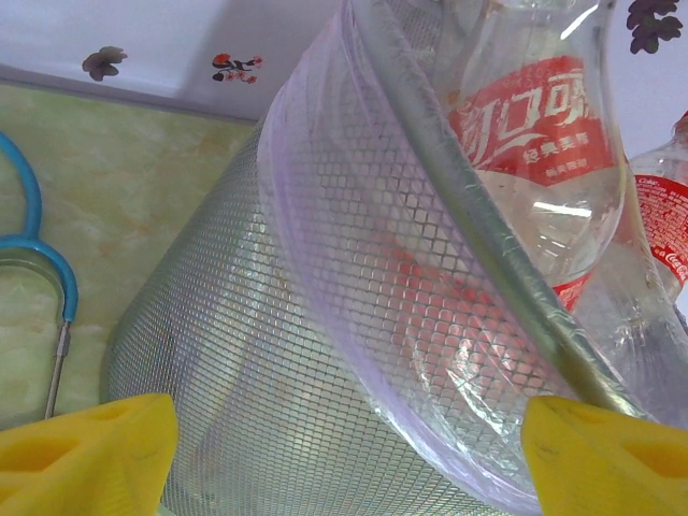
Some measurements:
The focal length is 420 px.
whether the spot at pixel (x=542, y=376) is farther from the viewer than the spot at pixel (x=246, y=170)
Return a boolean.
false

From the camera's viewpoint, is the spot at pixel (x=192, y=373) closer in than the spot at pixel (x=327, y=338)? Return a boolean.
false

If you stretched a string from the spot at pixel (x=542, y=376) straight to the spot at pixel (x=192, y=373), how long would it be? Use a full sentence.
The estimated distance from the spot at pixel (x=192, y=373) to the spot at pixel (x=542, y=376) is 14.5 centimeters.

